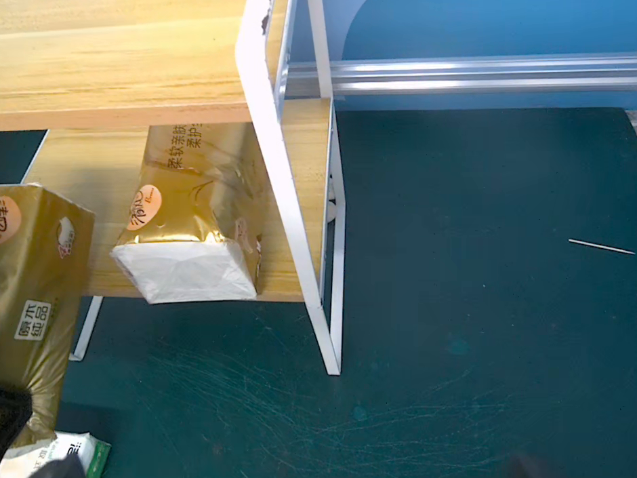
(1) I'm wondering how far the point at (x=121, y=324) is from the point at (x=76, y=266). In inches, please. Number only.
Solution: 9.0
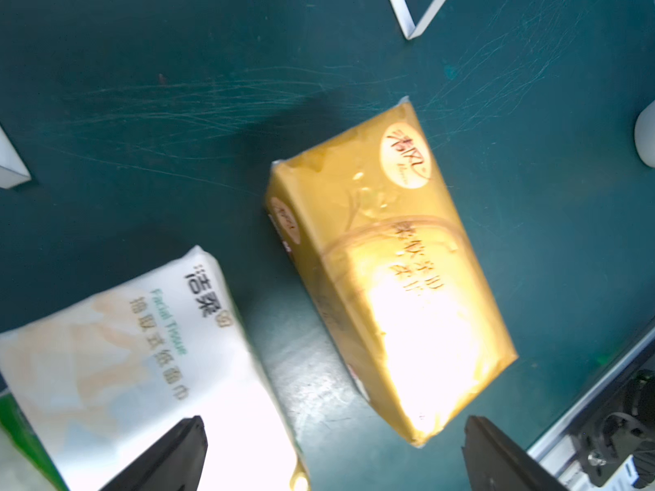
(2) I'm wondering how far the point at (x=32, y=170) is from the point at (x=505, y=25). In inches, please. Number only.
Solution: 14.5
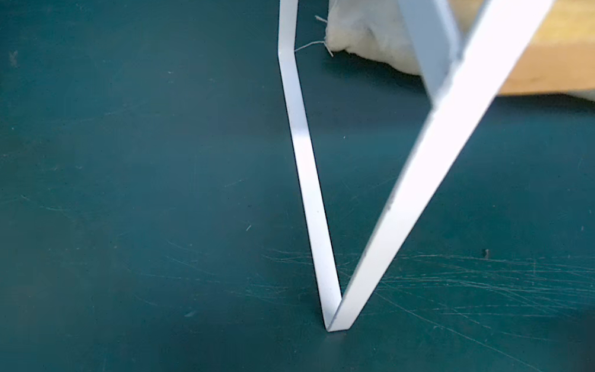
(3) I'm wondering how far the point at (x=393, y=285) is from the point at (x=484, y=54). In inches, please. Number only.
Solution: 6.0
